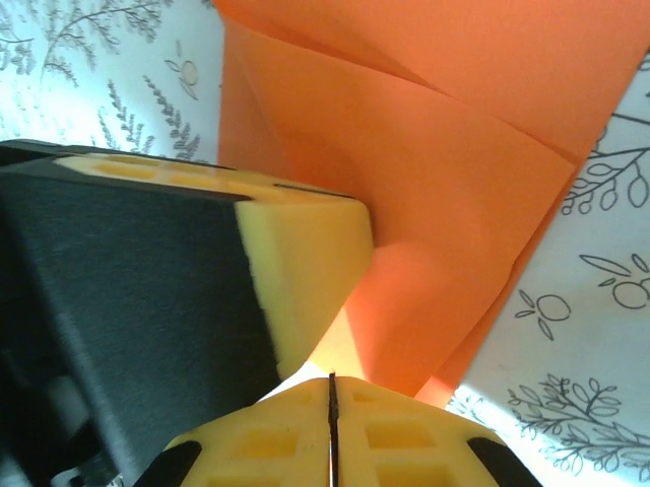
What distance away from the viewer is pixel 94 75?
0.542 feet

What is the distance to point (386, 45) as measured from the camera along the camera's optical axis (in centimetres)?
8.2

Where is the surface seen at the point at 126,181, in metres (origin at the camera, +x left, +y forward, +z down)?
(0.031, 0.060, -0.010)

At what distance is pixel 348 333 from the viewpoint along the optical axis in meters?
0.12

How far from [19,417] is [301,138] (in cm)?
8.3

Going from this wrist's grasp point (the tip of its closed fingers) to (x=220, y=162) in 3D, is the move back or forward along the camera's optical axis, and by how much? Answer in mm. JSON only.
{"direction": "forward", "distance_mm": 36}

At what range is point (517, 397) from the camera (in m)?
0.09

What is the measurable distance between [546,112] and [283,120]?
6.2cm

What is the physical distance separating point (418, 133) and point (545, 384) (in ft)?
0.19

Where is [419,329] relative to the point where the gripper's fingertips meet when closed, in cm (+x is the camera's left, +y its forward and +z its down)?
(-2.2, 0.5, -1.4)

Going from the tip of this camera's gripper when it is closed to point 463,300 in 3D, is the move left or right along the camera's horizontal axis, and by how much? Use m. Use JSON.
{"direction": "right", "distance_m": 0.029}

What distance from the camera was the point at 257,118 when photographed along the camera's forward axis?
0.368 ft

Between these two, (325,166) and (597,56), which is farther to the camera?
(325,166)

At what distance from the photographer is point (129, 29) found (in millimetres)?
139

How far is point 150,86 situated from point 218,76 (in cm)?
4.0

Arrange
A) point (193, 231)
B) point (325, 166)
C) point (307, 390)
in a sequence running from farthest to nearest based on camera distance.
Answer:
1. point (325, 166)
2. point (307, 390)
3. point (193, 231)

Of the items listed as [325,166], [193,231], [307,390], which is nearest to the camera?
[193,231]

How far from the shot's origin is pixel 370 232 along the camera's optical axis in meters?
0.10

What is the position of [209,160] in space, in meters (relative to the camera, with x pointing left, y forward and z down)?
(0.040, 0.133, -0.028)

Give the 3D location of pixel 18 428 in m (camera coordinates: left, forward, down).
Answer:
(0.057, 0.072, 0.034)

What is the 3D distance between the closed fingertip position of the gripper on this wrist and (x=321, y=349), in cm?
3.2

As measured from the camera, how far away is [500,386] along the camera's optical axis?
89 mm

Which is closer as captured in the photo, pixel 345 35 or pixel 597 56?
pixel 597 56

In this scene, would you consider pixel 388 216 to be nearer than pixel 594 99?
No

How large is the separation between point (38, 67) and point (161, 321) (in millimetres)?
210

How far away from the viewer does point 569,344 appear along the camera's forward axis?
77 millimetres
